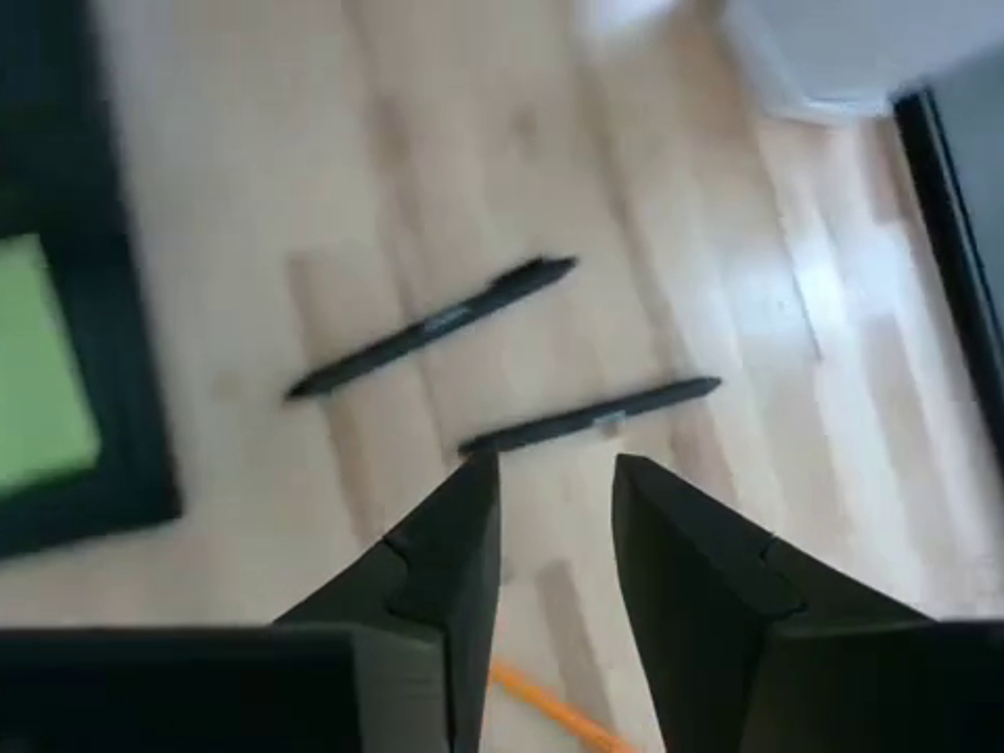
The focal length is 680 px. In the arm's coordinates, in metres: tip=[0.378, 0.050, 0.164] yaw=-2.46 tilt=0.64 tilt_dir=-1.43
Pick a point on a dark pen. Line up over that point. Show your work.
Dark pen: pixel (534, 275)
Going straight down, the gripper lands at: (374, 488)
Gap right in the image ~ 0.070 m
Gap up in the image ~ 0.098 m
Image right, in the arm's axes = (cos(yaw), sin(yaw)) = (cos(-2.46), sin(-2.46)) = (-0.777, -0.630)
Image up, in the arm's axes = (-sin(yaw), cos(yaw)) = (0.630, -0.777)
Move = gap right * image right + gap up * image up = 0.070 * (-0.777, -0.630) + 0.098 * (0.630, -0.777) = (0.007, -0.120) m
Goal = tip + move = (0.378, 0.050) + (0.007, -0.120) = (0.385, -0.070) m
Length of the move = sqrt(0.007**2 + (-0.120)**2) = 0.120 m
Already lined up (within 0.02 m)? 0.120 >= 0.02, so no
